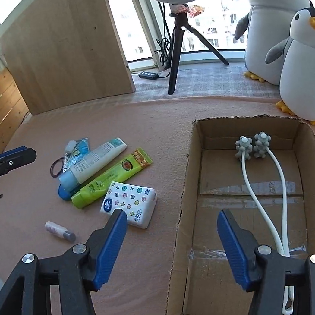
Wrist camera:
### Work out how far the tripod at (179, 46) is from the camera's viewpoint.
0.366m

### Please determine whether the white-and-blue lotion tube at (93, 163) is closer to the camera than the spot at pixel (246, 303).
no

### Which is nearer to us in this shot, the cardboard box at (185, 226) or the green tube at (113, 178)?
the cardboard box

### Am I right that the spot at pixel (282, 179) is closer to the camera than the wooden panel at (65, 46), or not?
yes

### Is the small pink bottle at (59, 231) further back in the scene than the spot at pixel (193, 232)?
yes

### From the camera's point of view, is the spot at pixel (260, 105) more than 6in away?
yes

